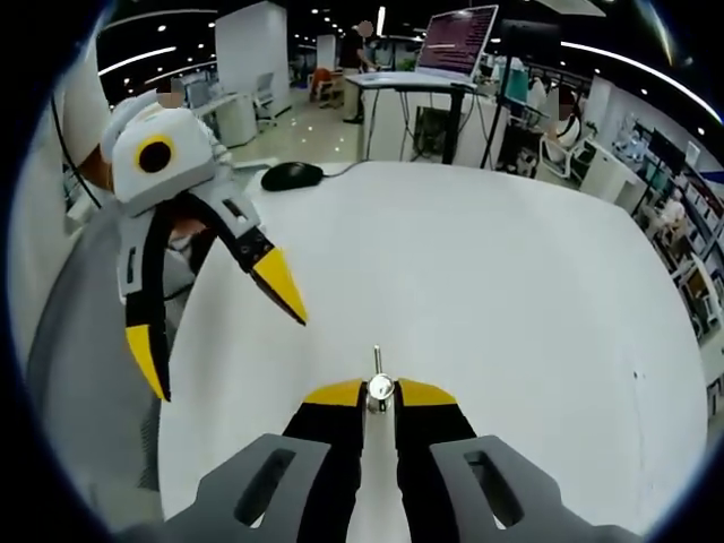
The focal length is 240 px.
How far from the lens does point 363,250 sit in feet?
0.92

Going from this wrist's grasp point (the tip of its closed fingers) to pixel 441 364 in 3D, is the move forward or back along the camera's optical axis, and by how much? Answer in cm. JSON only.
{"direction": "forward", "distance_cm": 6.9}

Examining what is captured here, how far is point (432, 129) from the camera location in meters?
1.73

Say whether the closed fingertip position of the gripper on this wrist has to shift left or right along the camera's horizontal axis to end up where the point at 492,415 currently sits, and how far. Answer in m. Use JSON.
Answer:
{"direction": "right", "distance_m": 0.097}

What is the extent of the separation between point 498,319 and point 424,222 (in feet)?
0.53

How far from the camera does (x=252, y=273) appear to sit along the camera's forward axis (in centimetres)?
13.1

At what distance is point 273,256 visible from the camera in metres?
0.14

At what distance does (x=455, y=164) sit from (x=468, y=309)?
1929 millimetres

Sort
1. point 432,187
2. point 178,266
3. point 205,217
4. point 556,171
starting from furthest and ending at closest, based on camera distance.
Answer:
point 556,171
point 432,187
point 178,266
point 205,217

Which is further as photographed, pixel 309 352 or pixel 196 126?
pixel 309 352

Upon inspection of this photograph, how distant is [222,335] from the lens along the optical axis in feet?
0.66

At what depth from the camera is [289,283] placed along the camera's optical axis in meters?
0.14

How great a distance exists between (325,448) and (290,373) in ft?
0.49

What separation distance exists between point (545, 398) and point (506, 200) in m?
0.34

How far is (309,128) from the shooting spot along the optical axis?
2846 millimetres

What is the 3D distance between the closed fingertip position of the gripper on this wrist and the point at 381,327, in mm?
93

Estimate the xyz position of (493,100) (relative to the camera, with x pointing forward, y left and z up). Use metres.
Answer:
(1.338, -0.942, 1.388)

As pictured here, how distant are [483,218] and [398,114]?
1645 millimetres

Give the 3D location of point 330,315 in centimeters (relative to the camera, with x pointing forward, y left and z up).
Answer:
(22.4, 4.1, -3.7)

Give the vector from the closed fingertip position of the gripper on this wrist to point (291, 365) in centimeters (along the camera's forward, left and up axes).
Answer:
(6.4, 7.6, -1.6)

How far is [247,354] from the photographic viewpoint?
191 millimetres

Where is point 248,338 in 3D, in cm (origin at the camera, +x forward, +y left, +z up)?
(20.2, 12.0, -6.0)

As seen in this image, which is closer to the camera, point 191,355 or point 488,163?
point 191,355

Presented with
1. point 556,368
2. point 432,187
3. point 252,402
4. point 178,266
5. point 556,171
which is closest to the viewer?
point 252,402

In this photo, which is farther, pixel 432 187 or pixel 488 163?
pixel 488 163

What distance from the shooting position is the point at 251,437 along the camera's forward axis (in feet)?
0.47

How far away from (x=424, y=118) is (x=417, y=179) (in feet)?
5.46
